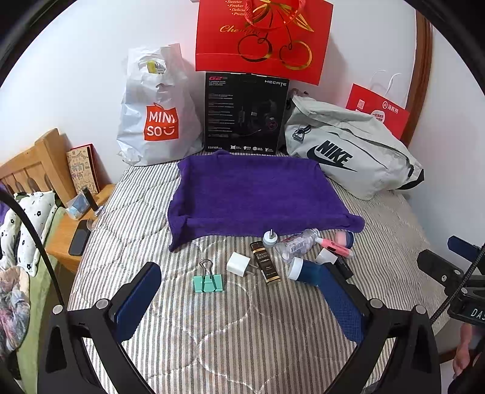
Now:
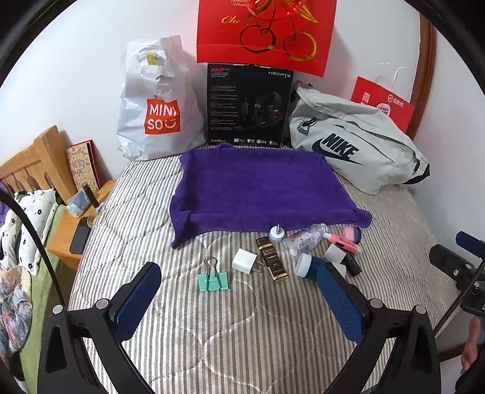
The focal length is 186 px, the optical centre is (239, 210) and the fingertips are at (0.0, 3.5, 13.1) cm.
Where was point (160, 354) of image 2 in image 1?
[156, 352]
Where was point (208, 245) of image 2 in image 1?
[204, 248]
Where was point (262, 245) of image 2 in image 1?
[256, 249]
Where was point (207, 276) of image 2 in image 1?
[202, 278]
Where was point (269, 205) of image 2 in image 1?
[265, 210]
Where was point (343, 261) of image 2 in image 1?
[335, 265]
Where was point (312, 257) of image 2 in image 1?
[303, 261]
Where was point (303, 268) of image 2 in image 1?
[295, 271]
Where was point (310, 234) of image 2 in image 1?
[302, 239]
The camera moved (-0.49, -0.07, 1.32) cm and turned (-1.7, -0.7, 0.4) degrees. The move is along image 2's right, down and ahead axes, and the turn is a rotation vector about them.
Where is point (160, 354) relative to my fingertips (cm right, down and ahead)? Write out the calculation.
Same point in image 1: (156, 352)
Lens distortion: large, but it mostly cancels out here
With the camera's turn undone = (156, 352) rotated by (1.7, 0.7, -0.4) degrees = (161, 343)
Shift in y = 343 − 354 = -11 px
Pixels from centre = 343 − 210 = 133 px
Depth = (focal length × move down − pixels from centre × move ahead) ÷ shift = (186 × (-0.07) − 133 × 1.32) ÷ (-11) = (-13.02 − 175.56) ÷ (-11) = -188.58 ÷ (-11) = 17.1 cm
Right of the camera ≈ -10.3 cm
Down from the camera ≈ 18.7 cm
From the fingertips = (right, down, depth) − fingertips = (-10.3, 18.7, 17.1) − (0.0, 3.5, 13.1) = (-10.3, 15.2, 4.0) cm
If I closed now, would that point be between the fingertips? no
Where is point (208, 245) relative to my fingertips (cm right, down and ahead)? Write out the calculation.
Same point in image 1: (204, 248)
Lens distortion: small
With the camera's turn undone = (204, 248) rotated by (1.7, 0.7, -0.4) degrees = (207, 242)
Shift in y = 242 − 245 = -3 px, too small to triangulate
Depth ≈ 29.9 cm
Right of the camera = (x − centre x) × depth ÷ focal length = (208 − 239) × 29.9 ÷ 186 = -5.0 cm
Down from the camera = (y − centre y) × depth ÷ focal length = (245 − 210) × 29.9 ÷ 186 = 5.6 cm
From the fingertips = (right, down, depth) − fingertips = (-5.0, 5.6, 29.9) − (0.0, 3.5, 13.1) = (-5.0, 2.1, 16.8) cm
If I closed now, would that point be between the fingertips? no
